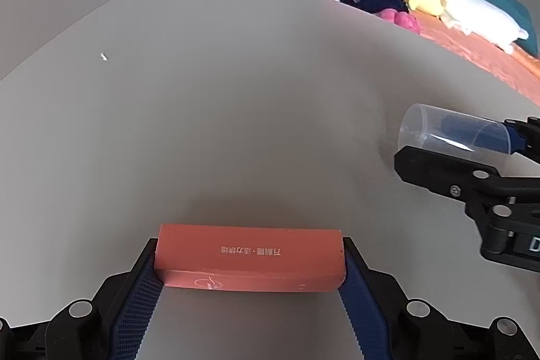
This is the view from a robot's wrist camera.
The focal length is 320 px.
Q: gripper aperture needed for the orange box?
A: 22 mm.
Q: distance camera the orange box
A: 104 mm.
